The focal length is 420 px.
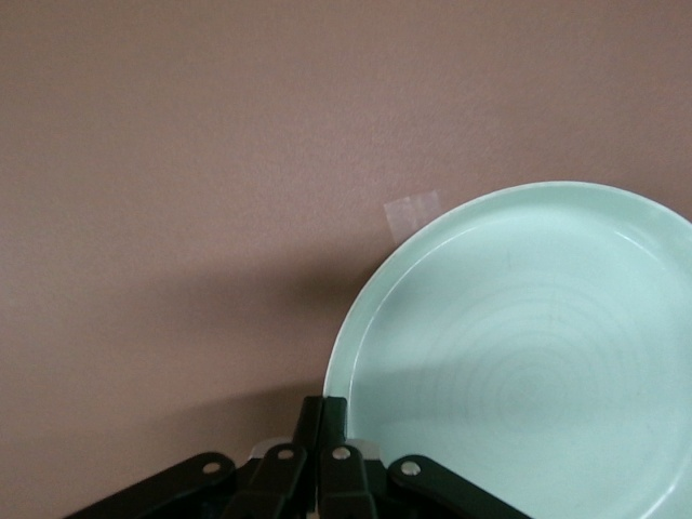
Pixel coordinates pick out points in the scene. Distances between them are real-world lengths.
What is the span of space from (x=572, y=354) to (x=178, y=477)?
0.533ft

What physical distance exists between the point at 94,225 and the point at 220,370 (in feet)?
0.279

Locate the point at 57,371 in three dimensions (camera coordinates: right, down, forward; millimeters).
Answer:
(-132, 49, 188)

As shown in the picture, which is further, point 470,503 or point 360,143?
point 360,143

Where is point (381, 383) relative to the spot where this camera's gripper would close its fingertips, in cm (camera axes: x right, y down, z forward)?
(2.4, -1.0, 1.8)

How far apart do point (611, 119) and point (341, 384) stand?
162 millimetres

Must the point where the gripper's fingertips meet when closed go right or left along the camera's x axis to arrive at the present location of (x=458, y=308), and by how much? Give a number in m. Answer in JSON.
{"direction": "right", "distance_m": 0.057}

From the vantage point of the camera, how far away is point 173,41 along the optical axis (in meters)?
0.179

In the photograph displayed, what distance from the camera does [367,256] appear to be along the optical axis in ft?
0.604

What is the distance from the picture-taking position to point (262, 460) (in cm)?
11.6

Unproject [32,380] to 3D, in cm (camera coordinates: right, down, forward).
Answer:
(-14.4, 5.3, 18.9)

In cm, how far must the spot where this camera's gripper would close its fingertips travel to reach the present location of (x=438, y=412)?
5.4

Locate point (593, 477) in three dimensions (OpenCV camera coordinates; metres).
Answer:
(0.109, 0.096, 0.186)

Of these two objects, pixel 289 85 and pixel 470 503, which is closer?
pixel 470 503

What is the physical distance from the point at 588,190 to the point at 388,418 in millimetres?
127

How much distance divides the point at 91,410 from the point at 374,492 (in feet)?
0.489

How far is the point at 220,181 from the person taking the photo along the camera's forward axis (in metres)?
0.183

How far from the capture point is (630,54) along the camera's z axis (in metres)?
0.177

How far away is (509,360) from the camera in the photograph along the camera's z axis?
184mm

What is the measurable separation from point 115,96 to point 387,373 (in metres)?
0.169

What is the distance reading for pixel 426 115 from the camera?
0.180 m

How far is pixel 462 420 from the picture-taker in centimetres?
18.6

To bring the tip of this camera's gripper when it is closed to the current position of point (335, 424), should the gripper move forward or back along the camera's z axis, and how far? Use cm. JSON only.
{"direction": "back", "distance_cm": 2.6}

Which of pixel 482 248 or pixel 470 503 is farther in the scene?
pixel 482 248

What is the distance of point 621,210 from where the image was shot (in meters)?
0.170
